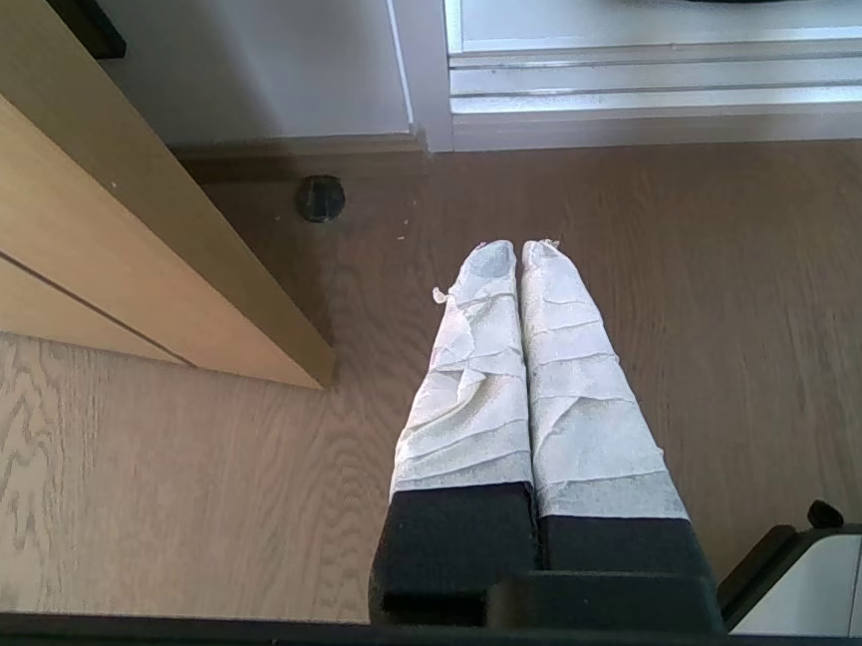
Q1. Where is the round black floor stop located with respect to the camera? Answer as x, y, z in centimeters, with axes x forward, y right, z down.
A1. (82.1, -16.2, -12.6)

